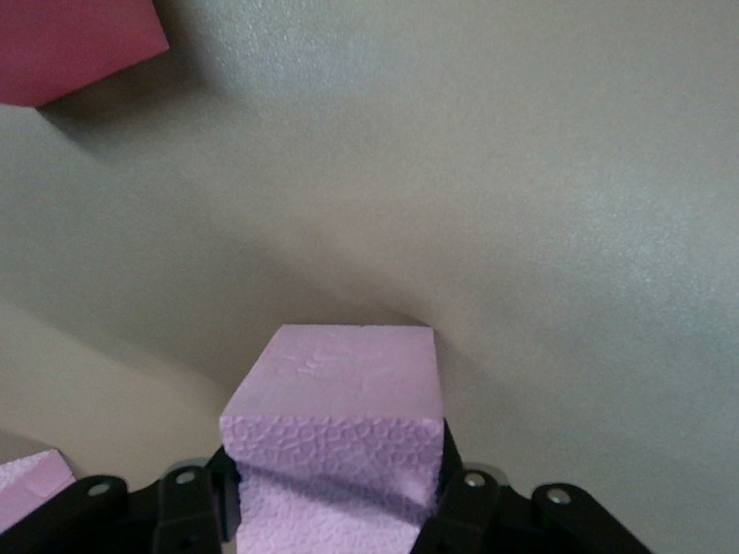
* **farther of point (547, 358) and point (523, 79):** Point (547, 358)
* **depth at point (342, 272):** 0.170 metres
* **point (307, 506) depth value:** 0.127 metres
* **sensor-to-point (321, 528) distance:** 0.129 metres
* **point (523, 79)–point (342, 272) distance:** 0.091 metres
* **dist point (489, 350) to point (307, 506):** 0.087 metres
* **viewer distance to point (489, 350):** 0.173 metres
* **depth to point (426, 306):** 0.171 metres
